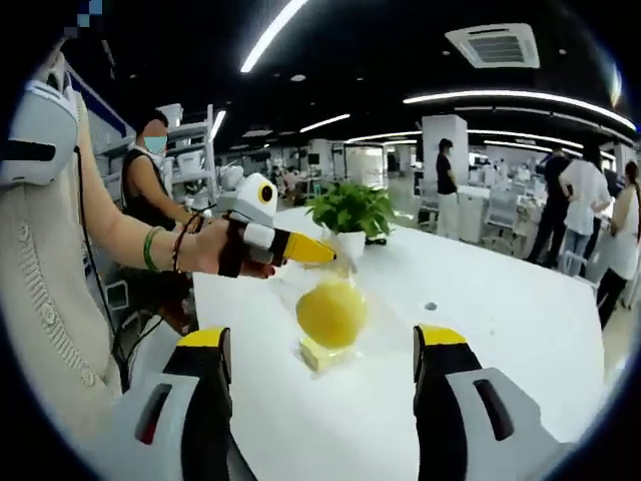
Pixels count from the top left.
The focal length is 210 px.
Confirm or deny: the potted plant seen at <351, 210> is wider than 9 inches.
yes
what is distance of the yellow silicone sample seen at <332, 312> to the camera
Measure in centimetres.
Approximately 20.1 centimetres.
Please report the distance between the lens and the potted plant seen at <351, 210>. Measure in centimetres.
Maybe 81.9 centimetres.
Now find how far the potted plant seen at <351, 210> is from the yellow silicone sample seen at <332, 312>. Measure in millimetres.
652 millimetres or so.
